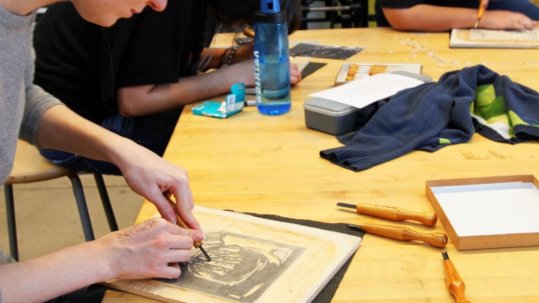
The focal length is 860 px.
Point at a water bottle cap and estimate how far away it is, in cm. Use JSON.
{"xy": [270, 17], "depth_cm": 192.5}
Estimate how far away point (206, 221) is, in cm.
153.8
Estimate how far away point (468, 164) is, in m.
1.69
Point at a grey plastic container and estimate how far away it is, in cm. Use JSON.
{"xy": [329, 116], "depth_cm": 184.1}
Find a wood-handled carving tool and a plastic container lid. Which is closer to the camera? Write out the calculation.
Wood-handled carving tool: at (394, 213), depth ≈ 150.2 cm
Plastic container lid: at (328, 107), depth ≈ 185.1 cm
Depths: 150.2 < 185.1
Closer to the camera: wood-handled carving tool
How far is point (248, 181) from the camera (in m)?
1.67
